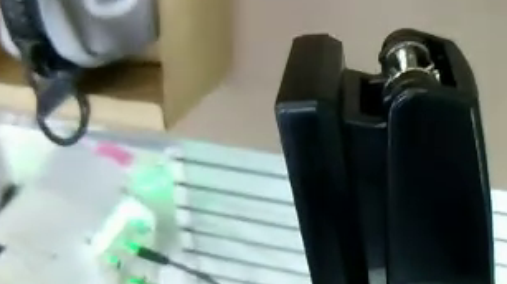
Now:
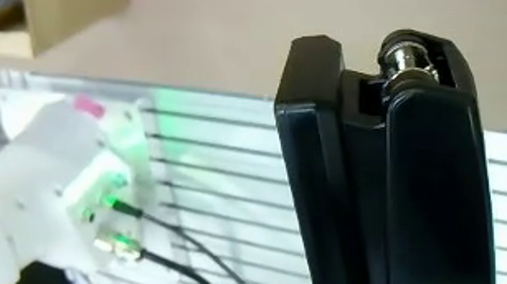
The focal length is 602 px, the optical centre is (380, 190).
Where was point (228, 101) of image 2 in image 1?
[268, 155]
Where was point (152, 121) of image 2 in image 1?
[181, 170]
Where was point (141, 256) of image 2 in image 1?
out of view
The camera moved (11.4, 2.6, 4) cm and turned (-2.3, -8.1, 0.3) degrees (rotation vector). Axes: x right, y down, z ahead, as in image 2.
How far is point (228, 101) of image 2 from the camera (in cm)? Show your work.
Match in image 1: (268, 155)
Lens distortion: small
With the camera's turn undone = (268, 155) rotated by (2.3, 8.1, -0.3) degrees = (354, 132)
Shift in x = 354 - 228 = 126 px
Pixels from centre = 354 - 380 = -26 px
Depth = (focal length * move right - pixels from centre * move ahead) / shift = (602 * 11.4 - (-26) * 4) / 126 = (6862.8 - (-104)) / 126 = 6966.8 / 126 = 55.3 cm
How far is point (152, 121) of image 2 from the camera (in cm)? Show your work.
Match in image 1: (181, 170)
Lens distortion: too large to triangulate
Depth by eye ~ 58.5 cm
